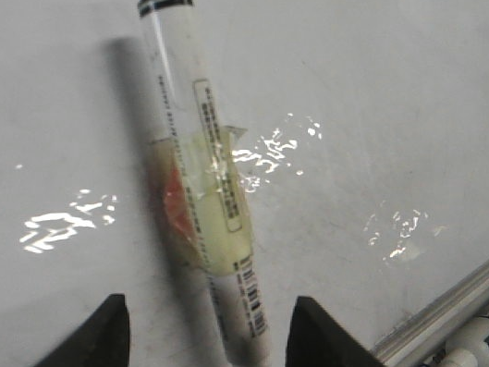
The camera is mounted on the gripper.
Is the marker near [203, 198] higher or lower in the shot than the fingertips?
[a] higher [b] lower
[a] higher
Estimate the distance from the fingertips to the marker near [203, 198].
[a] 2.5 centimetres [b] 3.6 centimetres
[b] 3.6 centimetres
